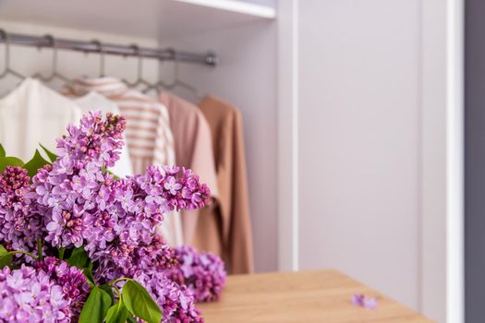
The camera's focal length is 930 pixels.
What's the camera depth reading for the metal hanger at pixel [175, 82] (m)?

3.57 m

Please tell me the depth of the hanging clothes at pixel [231, 190] as seen from the camera. Report lengths in m.

3.37 m

Say which is more distant from the camera: point [345, 2] or point [146, 193].

point [345, 2]

If you stretched a string from the hanging clothes at pixel [231, 190] straight to the metal hanger at pixel [175, 82], how long would it be (m)?

0.50 m

What's the camera's distance to the hanger hook at pixel [54, 53] (m)?

3.30 m

Range to point [380, 220] (m)?

2.86 m

Point [331, 60] is how far from the camera (m)?

3.05 m

Between point [331, 60] and the hanger hook at pixel [54, 53], what's the distance (m)?

0.99 m

